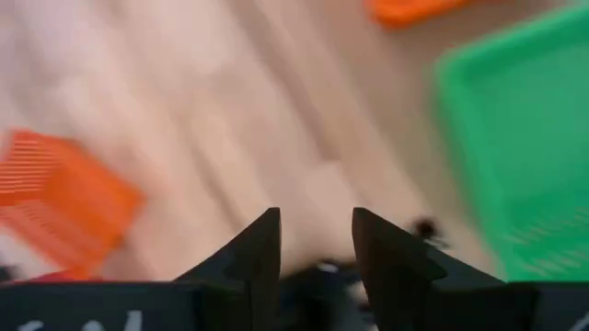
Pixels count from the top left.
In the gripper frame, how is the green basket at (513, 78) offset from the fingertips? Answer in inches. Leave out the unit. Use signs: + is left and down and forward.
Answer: (-8.7, -1.3, +9.0)
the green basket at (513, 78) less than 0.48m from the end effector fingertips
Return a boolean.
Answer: True
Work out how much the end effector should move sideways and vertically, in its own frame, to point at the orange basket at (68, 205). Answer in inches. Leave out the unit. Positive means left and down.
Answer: (+11.8, +4.9)
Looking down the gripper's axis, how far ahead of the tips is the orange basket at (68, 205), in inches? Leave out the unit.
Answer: 9.5
